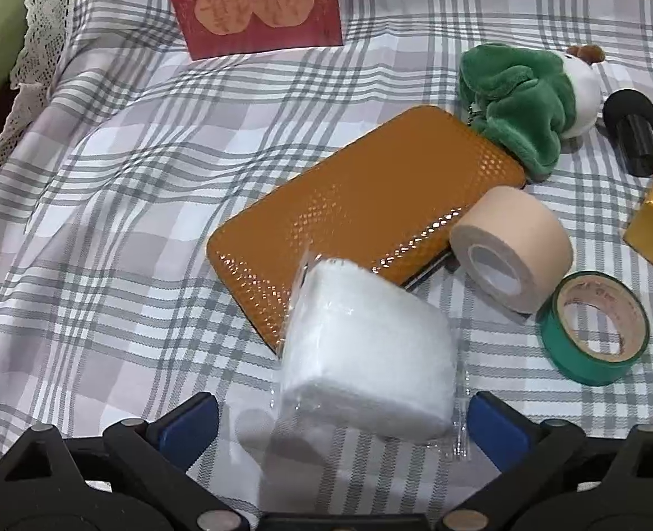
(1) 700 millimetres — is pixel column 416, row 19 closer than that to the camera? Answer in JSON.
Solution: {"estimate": true}
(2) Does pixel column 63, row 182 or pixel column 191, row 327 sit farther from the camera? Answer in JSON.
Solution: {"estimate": "pixel column 63, row 182"}
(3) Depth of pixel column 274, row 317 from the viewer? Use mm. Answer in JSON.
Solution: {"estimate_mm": 167}
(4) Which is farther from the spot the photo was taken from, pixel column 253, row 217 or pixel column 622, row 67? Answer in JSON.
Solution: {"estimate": "pixel column 622, row 67"}
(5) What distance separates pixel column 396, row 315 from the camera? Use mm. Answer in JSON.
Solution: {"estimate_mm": 138}
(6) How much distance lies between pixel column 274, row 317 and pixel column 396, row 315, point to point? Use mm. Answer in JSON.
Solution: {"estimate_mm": 53}
